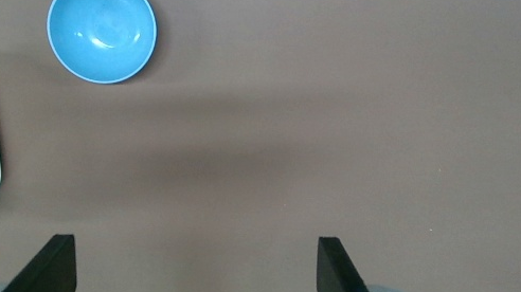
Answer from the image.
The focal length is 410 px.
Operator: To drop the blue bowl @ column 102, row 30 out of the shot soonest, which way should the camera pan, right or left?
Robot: Right
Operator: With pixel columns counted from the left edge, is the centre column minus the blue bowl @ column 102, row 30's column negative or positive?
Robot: Positive
